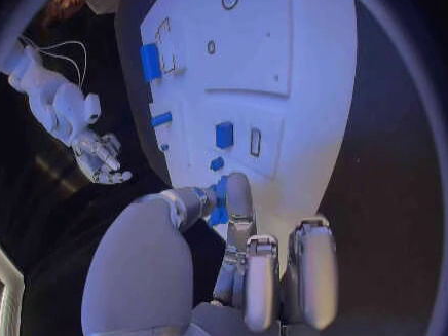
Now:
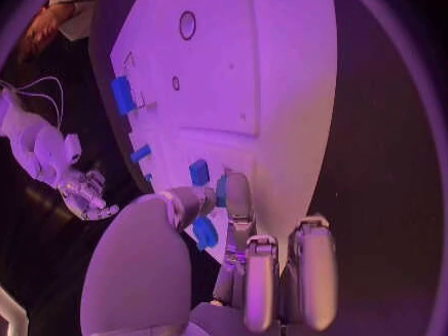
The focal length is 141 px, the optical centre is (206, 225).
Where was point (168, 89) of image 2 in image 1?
[201, 54]
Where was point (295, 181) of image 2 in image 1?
[320, 143]
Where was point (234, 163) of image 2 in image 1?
[261, 124]
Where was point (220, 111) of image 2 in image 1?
[253, 73]
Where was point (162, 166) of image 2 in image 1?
[182, 134]
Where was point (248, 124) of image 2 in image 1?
[279, 86]
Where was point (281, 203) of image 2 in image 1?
[305, 167]
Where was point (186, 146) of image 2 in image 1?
[213, 109]
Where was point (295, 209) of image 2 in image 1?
[319, 173]
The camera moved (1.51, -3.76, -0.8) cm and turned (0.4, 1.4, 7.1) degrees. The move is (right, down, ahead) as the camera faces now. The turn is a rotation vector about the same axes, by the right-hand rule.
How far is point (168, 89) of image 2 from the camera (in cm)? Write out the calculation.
Same point in image 1: (201, 54)
Lens distortion: too large to triangulate
Estimated depth ≈ 13.1 cm
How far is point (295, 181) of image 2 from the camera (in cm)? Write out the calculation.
Same point in image 1: (320, 143)
Lens distortion: too large to triangulate
Estimated depth ≈ 9.9 cm
